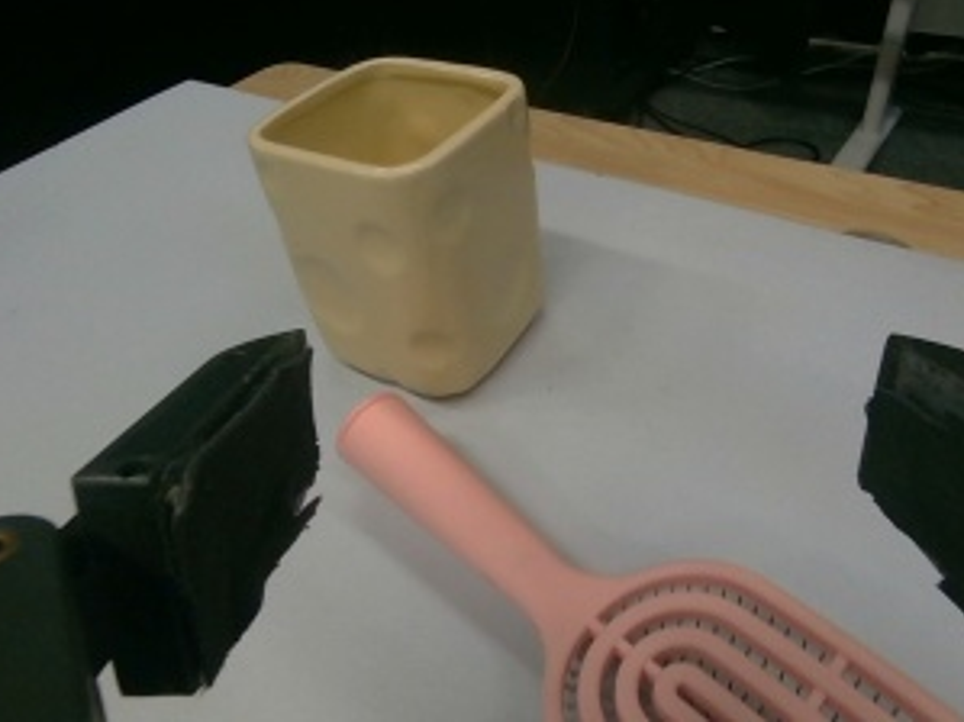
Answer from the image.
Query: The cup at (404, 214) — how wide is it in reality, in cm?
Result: 9.8 cm
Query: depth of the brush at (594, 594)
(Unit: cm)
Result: 19.9 cm
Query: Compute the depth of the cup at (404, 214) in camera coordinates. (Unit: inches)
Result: 8.9 in
